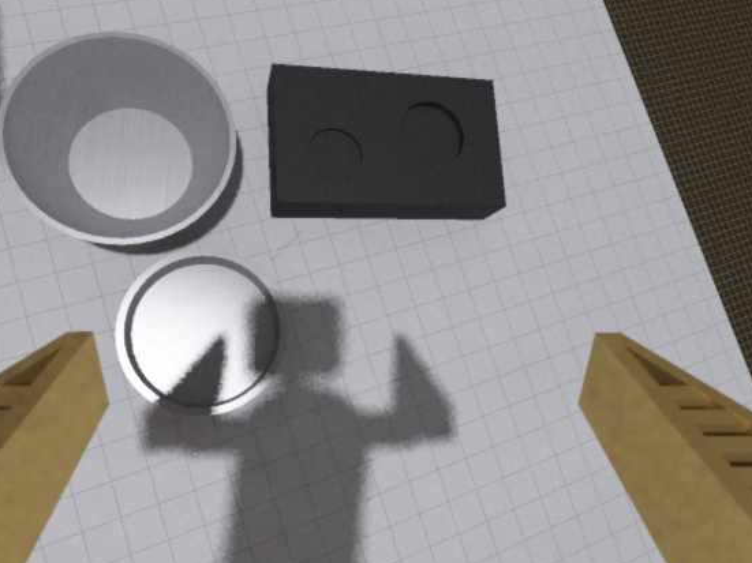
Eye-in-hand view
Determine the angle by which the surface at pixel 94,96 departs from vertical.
35 degrees.
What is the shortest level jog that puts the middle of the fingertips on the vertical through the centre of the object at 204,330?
3.5 cm.
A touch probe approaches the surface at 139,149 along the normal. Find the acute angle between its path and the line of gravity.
0 degrees.
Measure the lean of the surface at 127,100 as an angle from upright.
37 degrees.
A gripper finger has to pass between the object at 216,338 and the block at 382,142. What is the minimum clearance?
3.3 cm.
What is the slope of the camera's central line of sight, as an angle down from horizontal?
71 degrees.
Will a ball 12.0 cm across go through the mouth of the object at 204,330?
Nope.
